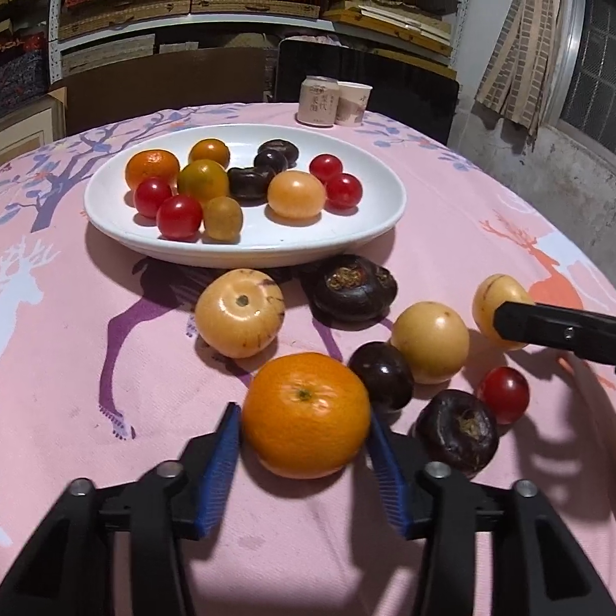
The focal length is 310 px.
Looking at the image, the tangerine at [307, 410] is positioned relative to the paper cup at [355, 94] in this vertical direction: down.
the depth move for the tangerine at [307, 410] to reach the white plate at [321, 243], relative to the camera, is farther
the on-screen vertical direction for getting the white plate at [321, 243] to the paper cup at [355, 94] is up
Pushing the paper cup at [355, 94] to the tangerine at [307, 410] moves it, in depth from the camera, closer
